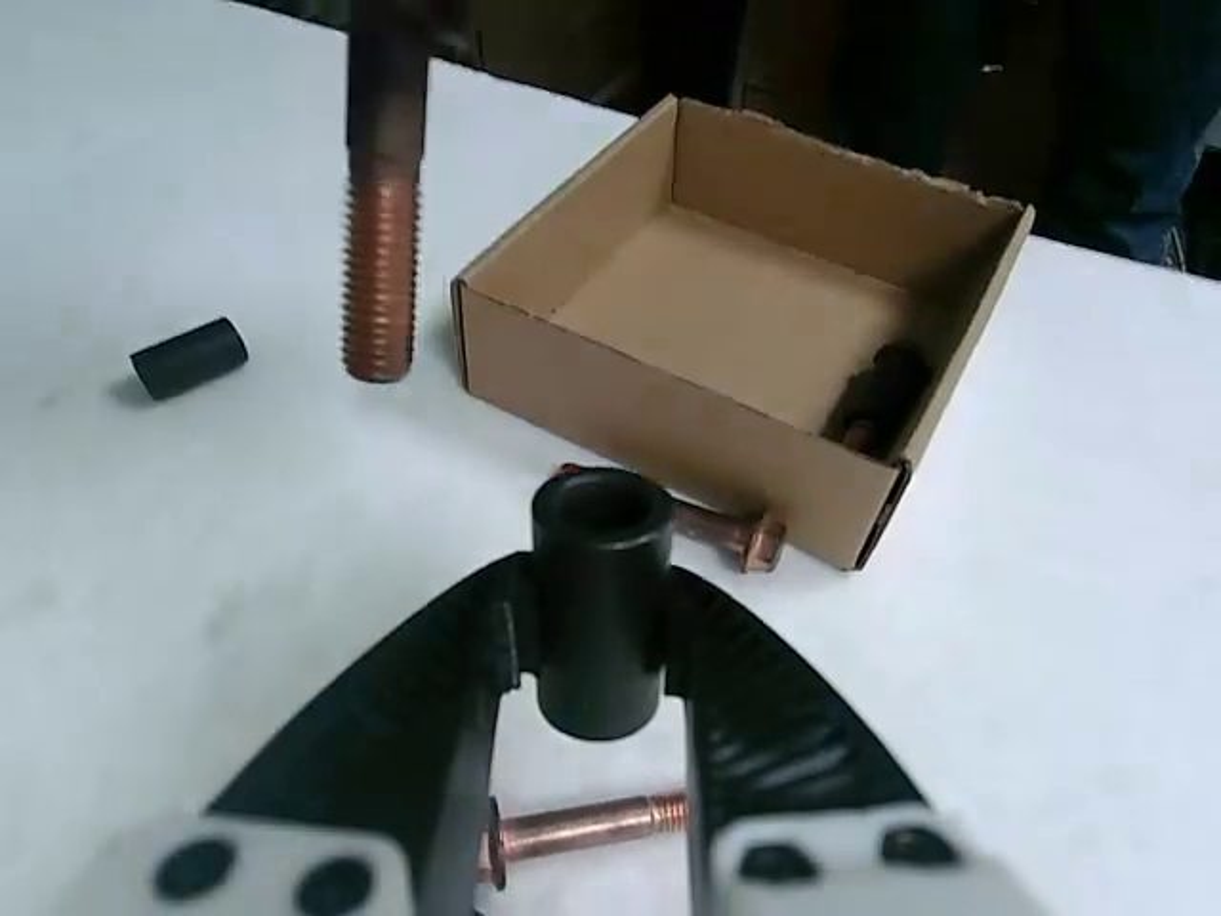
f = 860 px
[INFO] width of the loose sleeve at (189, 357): 18 mm
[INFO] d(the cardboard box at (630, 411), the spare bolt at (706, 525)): 43 mm
